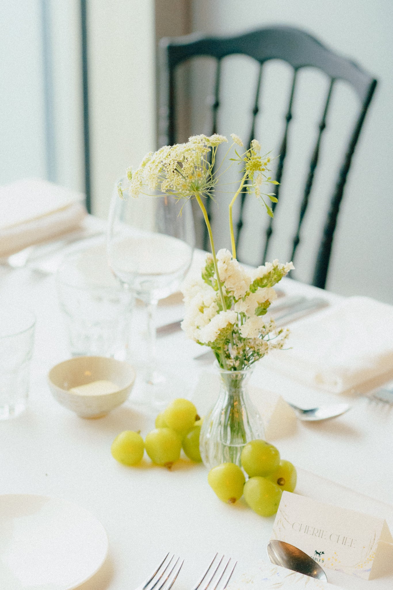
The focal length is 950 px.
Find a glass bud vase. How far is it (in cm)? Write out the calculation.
Location: (230, 421)
Endpoints: (214, 466), (245, 369)
Apparent span = sqrt((245 - 214)**2 + (466 - 369)**2) = 102 px
True span ~ 10.0 cm
Distance from the camera = focal length * true span / apparent span = 950 * 10.0 / 102 = 93.1 cm
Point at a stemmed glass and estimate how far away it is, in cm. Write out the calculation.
Location: (150, 255)
Endpoints: (146, 194), (154, 396)
Apparent span = sqrt((154 - 146)**2 + (396 - 194)**2) = 202 px
True span ~ 22.9 cm
Distance from the camera = focal length * true span / apparent span = 950 * 22.9 / 202 = 107.7 cm
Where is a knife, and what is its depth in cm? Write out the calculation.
Location: (271, 310)
Endpoints: (155, 331), (306, 299)
Apparent span = sqrt((306 - 155)**2 + (331 - 299)**2) = 154 px
True span ~ 21.3 cm
Distance from the camera = focal length * true span / apparent span = 950 * 21.3 / 154 = 131.4 cm
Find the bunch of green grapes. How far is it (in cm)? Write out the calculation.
Location: (162, 438)
Endpoints: (114, 458), (201, 421)
Apparent span = sqrt((201 - 114)**2 + (458 - 421)**2) = 95 px
True span ~ 9.6 cm
Distance from the camera = focal length * true span / apparent span = 950 * 9.6 / 95 = 96.0 cm
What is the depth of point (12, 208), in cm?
157.5
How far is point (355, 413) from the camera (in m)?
1.078
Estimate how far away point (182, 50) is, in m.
1.781
